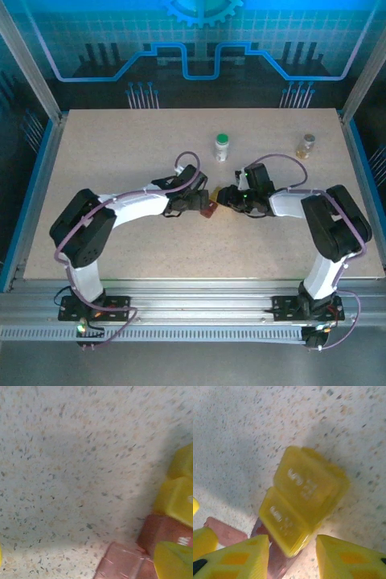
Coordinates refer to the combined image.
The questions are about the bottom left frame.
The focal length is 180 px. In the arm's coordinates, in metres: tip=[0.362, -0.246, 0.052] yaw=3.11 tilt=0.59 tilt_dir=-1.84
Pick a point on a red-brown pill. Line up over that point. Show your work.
Red-brown pill: pixel (159, 533)
Where the gripper would land: (68, 535)
Error right in the picture: about 0.057 m
Error up in the picture: about 0.004 m
Picture right, in the arm's axes = (cos(yaw), sin(yaw)) = (cos(3.11), sin(3.11)) = (-1.000, 0.032)
Picture up, in the arm's axes = (-sin(yaw), cos(yaw)) = (-0.032, -1.000)
Move = error right * picture right + error up * picture up = 0.057 * (-1.000, 0.032) + 0.004 * (-0.032, -1.000) = (-0.057, -0.002) m
Goal = tip + move = (0.362, -0.246) + (-0.057, -0.002) = (0.305, -0.248) m
Length of the move = sqrt((-0.057)^2 + (-0.002)^2) = 0.057 m
Lined up to begin with (within 0.02 m)? 0.057 >= 0.02, so no
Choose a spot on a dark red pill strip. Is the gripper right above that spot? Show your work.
Dark red pill strip: pixel (118, 569)
Where the gripper would land: (68, 535)
Error right in the picture: about 0.033 m
Error up in the picture: about -0.021 m
Picture right, in the arm's axes = (cos(yaw), sin(yaw)) = (cos(3.11), sin(3.11)) = (-1.000, 0.032)
Picture up, in the arm's axes = (-sin(yaw), cos(yaw)) = (-0.032, -1.000)
Move = error right * picture right + error up * picture up = 0.033 * (-1.000, 0.032) + (-0.021) * (-0.032, -1.000) = (-0.032, 0.022) m
Goal = tip + move = (0.362, -0.246) + (-0.032, 0.022) = (0.330, -0.224) m
Length of the move = sqrt((-0.032)^2 + 0.022^2) = 0.039 m
Lined up (within 0.02 m)? 0.039 >= 0.02, so no
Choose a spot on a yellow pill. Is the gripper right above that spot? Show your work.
Yellow pill: pixel (187, 502)
Where the gripper would land: (68, 535)
Error right in the picture: about 0.076 m
Error up in the picture: about 0.023 m
Picture right, in the arm's axes = (cos(yaw), sin(yaw)) = (cos(3.11), sin(3.11)) = (-1.000, 0.032)
Picture up, in the arm's axes = (-sin(yaw), cos(yaw)) = (-0.032, -1.000)
Move = error right * picture right + error up * picture up = 0.076 * (-1.000, 0.032) + 0.023 * (-0.032, -1.000) = (-0.077, -0.021) m
Goal = tip + move = (0.362, -0.246) + (-0.077, -0.021) = (0.285, -0.267) m
Length of the move = sqrt((-0.077)^2 + (-0.021)^2) = 0.080 m
Lined up (within 0.02 m)? 0.080 >= 0.02, so no
